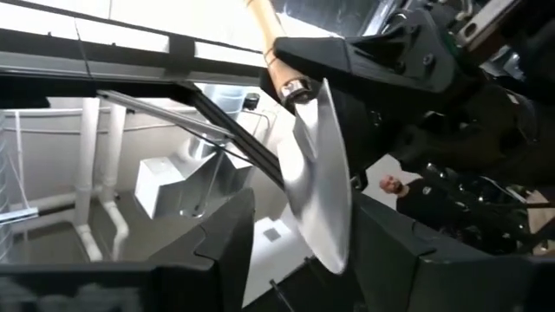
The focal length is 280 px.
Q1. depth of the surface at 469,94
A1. It's roughly 13.6 centimeters from the lens.

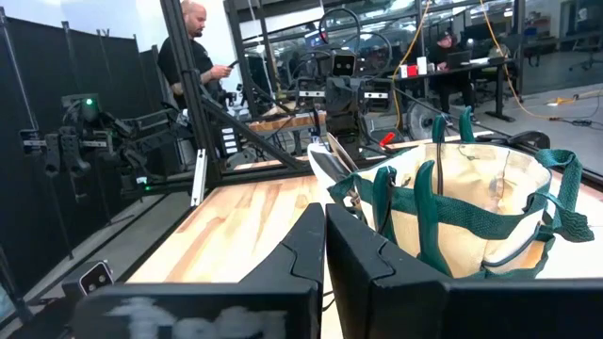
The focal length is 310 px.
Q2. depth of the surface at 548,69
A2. It's roughly 441.2 centimeters from the lens.

